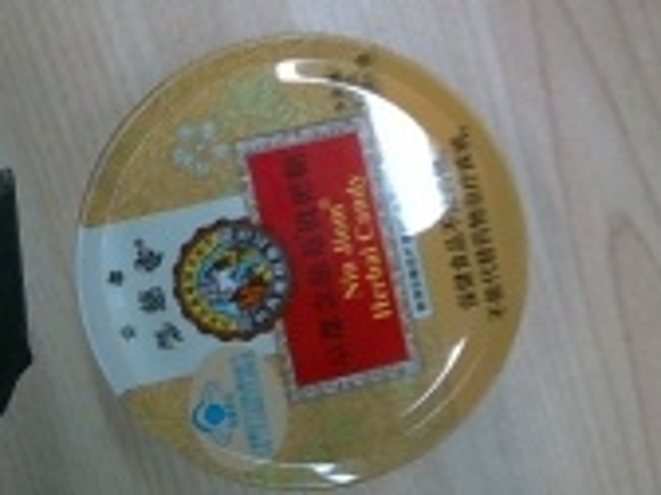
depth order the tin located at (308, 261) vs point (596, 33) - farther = point (596, 33)
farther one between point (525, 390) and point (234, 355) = point (525, 390)
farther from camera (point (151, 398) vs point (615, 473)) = point (615, 473)
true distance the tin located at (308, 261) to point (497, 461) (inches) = 2.3
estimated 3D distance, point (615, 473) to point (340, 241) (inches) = 3.0
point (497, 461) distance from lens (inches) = 6.4
